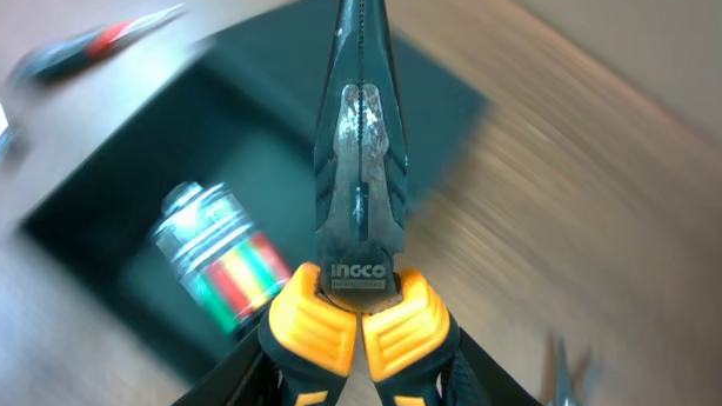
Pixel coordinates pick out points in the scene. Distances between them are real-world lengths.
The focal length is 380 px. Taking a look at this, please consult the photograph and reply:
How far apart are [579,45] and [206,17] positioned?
39.3 cm

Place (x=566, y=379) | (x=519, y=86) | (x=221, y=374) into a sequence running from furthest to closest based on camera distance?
(x=519, y=86) > (x=566, y=379) > (x=221, y=374)

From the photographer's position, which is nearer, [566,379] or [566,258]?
[566,379]

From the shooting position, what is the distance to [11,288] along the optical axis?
0.988ft

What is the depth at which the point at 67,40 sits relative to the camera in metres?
0.35

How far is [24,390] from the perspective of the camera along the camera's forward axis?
0.944 ft

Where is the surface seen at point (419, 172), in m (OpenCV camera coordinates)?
(0.043, -0.023, 0.283)

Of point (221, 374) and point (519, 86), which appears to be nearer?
point (221, 374)

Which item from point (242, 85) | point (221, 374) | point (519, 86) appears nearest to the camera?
point (221, 374)

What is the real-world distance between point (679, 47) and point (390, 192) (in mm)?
434

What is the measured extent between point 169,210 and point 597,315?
39.7 centimetres

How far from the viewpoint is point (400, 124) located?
71 millimetres

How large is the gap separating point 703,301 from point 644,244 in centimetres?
7.7

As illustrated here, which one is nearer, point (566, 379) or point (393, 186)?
point (393, 186)

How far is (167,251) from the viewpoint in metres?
0.32

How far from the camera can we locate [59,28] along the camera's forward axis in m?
0.35

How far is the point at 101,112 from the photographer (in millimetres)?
339

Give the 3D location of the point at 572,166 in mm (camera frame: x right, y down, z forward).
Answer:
(213, -37, 383)

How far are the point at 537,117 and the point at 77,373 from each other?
47.0 cm

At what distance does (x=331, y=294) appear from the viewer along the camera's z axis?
3.02 inches

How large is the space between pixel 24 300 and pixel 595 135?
540 mm

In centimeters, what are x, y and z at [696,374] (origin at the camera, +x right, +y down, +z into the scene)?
(31.3, 16.0, 35.2)

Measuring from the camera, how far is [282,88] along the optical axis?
0.28 meters
